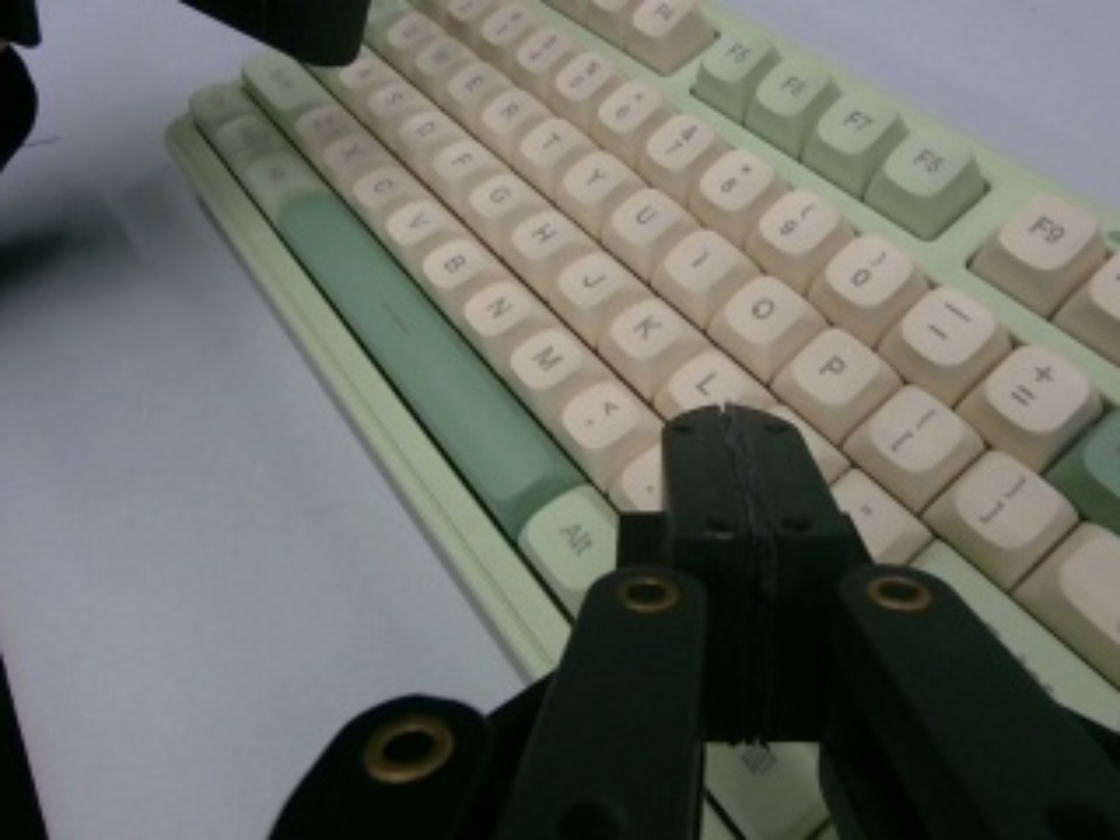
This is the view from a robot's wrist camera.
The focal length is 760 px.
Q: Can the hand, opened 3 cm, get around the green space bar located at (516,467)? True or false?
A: True.
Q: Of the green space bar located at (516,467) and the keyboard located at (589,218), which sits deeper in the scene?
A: The keyboard.
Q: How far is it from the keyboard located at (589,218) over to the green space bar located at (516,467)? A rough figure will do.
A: 7 cm.
